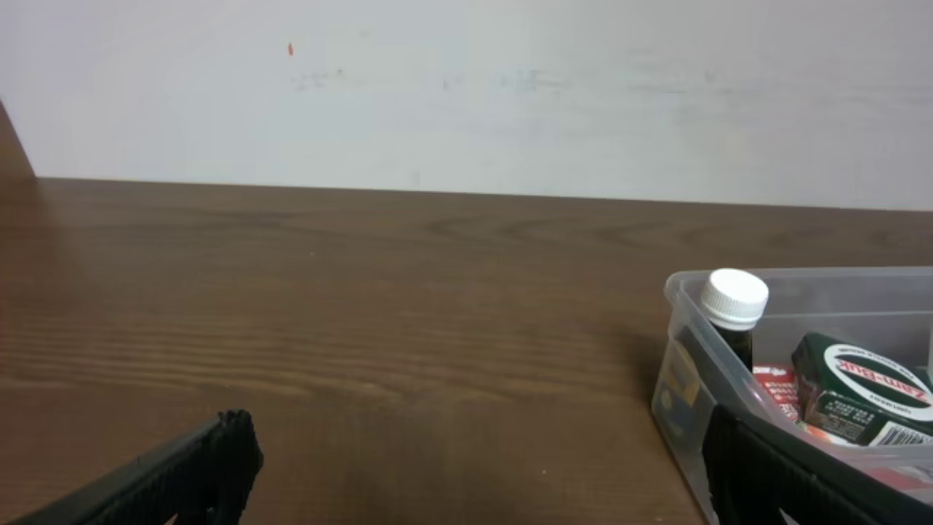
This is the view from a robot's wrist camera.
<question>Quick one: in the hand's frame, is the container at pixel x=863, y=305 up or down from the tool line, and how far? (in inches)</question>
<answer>It's 4 inches down.</answer>
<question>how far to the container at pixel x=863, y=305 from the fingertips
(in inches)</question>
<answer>Looks like 13 inches.</answer>
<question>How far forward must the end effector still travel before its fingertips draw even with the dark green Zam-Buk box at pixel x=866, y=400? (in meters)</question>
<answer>0.12 meters.</answer>
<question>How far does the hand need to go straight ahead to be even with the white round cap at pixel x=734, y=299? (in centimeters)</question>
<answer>Roughly 14 centimeters ahead of the tips.</answer>
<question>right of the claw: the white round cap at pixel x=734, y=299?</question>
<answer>Yes.</answer>
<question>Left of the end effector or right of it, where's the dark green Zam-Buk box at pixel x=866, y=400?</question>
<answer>Right, no doubt.</answer>
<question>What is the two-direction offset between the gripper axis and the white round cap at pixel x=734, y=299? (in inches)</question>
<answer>Shift 5 inches right and 2 inches down.</answer>
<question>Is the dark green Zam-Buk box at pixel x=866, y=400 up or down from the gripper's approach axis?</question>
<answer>It's down in the gripper's frame.</answer>
